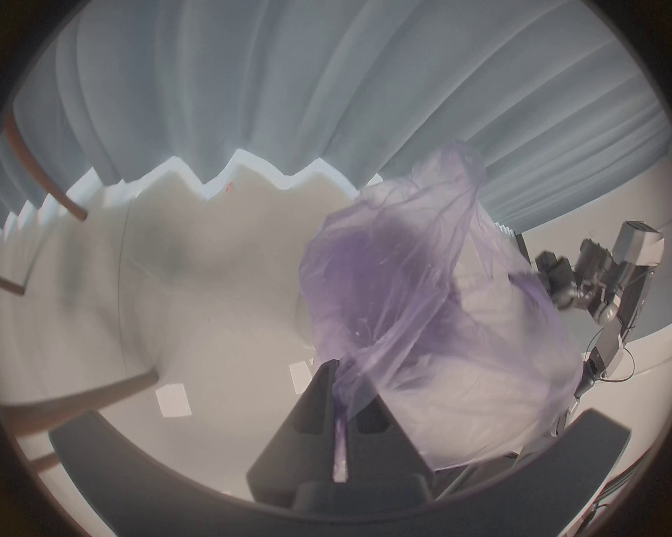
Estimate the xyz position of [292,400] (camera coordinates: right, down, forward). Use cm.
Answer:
(-9.0, 27.0, 31.7)

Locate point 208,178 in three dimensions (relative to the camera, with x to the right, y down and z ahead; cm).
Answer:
(-28.1, -19.8, 32.0)

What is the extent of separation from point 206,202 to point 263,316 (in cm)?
28.8

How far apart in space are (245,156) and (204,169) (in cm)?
13.9

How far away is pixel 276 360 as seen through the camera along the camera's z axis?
33.0 centimetres

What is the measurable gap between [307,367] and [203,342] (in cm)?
21.5

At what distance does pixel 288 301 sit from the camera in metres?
0.374

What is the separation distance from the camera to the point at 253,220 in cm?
38.2

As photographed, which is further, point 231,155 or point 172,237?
point 231,155

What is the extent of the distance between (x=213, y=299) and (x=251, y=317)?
3.26 inches

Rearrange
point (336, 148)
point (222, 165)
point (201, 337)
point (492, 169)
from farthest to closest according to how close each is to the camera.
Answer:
point (492, 169) > point (336, 148) > point (222, 165) > point (201, 337)

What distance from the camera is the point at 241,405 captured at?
27.3cm

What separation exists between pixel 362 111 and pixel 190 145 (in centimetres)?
36.3

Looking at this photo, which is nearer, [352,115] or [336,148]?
[352,115]

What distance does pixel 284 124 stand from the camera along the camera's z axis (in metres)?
0.301

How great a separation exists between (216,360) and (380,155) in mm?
580

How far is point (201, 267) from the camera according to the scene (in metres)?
0.310

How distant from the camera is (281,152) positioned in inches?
14.37

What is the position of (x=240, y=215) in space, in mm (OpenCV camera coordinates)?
(-215, -122, 371)

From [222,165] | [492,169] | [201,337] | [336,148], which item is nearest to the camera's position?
[201,337]

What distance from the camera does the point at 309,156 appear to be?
0.426m

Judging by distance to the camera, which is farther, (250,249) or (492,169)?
(492,169)

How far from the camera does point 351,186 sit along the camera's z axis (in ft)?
1.707
